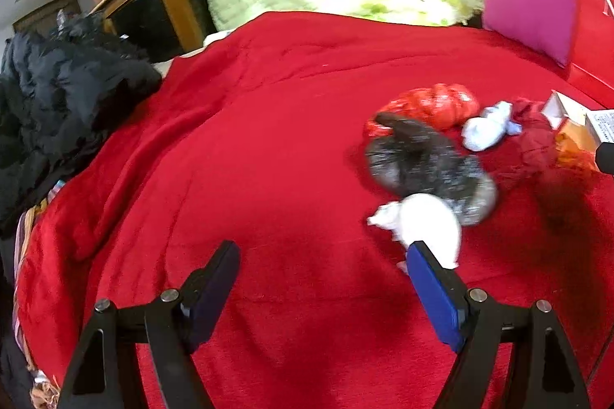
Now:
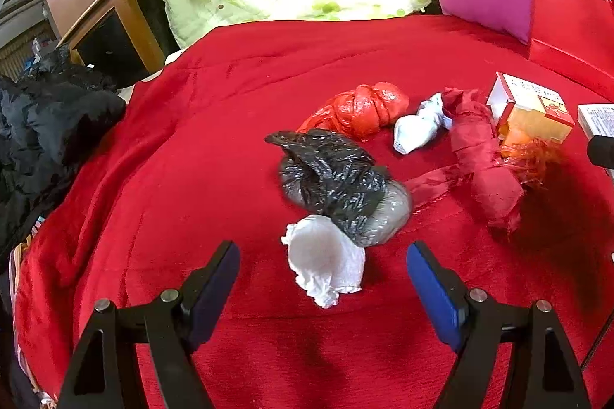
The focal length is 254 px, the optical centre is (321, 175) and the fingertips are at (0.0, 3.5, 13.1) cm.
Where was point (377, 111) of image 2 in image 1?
[454, 110]
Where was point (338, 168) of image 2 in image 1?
[439, 152]
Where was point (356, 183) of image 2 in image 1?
[456, 167]
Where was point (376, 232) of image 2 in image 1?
[475, 212]
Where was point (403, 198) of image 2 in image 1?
[493, 185]
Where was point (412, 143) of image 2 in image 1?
[485, 142]
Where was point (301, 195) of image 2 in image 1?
[396, 176]
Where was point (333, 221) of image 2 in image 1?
[440, 199]
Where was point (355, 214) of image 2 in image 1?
[457, 195]
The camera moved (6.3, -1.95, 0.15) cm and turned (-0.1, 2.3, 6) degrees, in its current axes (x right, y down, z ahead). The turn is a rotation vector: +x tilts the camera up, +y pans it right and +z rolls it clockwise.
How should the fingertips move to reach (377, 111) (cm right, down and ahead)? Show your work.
Match in image 1: (454, 110)
Lens distortion: too large to triangulate
Estimated depth ≈ 22.2 cm
Right of the camera ≈ 5.2 cm
Down from the camera ≈ -5.8 cm
Offset = (right, down, depth) - fingertips = (5.2, -5.8, 22.2) - (0.0, 3.5, 13.1) = (5.2, -9.3, 9.1) cm
Between the fingers? no
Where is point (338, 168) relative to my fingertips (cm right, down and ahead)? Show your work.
Match in image 1: (439, 152)
Lens distortion: too large to triangulate
Estimated depth ≈ 16.4 cm
Right of the camera = (x - centre x) · depth / focal length = (338 - 321) · 16.4 / 254 = 1.1 cm
Down from the camera = (y - centre y) · depth / focal length = (168 - 175) · 16.4 / 254 = -0.5 cm
Offset = (right, down, depth) - fingertips = (1.1, -0.5, 16.4) - (0.0, 3.5, 13.1) = (1.1, -4.0, 3.3) cm
Between the fingers? no
